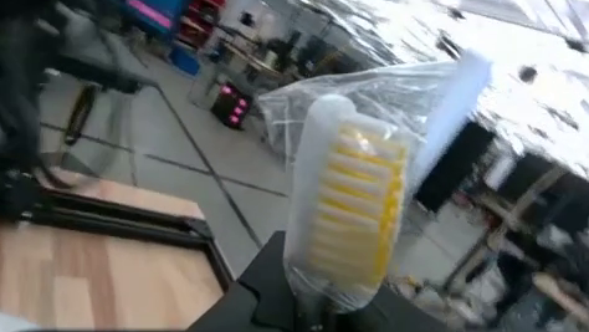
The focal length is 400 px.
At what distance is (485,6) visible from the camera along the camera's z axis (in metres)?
4.65

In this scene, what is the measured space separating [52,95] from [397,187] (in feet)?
11.74

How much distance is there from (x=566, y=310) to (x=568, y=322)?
7.6 centimetres

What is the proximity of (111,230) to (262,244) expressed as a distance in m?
2.23

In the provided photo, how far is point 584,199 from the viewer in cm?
289.5

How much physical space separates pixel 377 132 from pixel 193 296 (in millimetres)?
602

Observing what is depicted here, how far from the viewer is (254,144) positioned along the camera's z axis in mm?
4903

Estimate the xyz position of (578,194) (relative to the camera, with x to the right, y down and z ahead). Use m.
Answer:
(1.927, 0.199, 2.920)

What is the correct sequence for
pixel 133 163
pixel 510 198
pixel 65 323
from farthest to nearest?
pixel 510 198 → pixel 133 163 → pixel 65 323

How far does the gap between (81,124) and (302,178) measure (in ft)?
4.93

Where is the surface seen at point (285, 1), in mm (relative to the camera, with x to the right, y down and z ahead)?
(-141, -2232, 5583)

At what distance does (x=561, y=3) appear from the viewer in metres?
4.09

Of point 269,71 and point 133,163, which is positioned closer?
point 133,163

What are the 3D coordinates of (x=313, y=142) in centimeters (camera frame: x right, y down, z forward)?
(0.3, -0.4, 7.4)

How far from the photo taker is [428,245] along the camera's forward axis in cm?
501.3

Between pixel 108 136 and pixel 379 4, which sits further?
pixel 379 4

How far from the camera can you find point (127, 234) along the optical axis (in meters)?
0.64

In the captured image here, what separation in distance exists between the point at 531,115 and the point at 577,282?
9.589 ft

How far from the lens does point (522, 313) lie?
2.67 metres

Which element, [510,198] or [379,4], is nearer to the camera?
[510,198]

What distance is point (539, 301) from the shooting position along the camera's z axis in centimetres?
264.1

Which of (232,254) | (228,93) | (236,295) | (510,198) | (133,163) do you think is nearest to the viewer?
(236,295)

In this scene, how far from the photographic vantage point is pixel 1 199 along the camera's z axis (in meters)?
0.52
